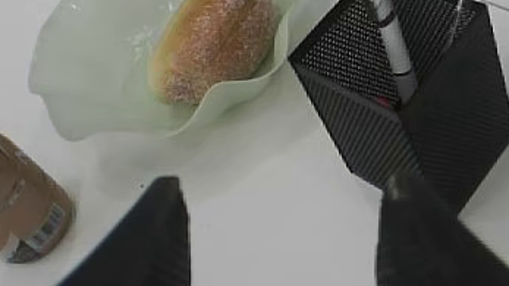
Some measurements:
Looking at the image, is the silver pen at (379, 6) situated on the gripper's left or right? right
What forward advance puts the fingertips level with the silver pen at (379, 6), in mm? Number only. 246
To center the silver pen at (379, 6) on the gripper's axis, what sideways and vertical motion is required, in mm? right by 56 / down by 64
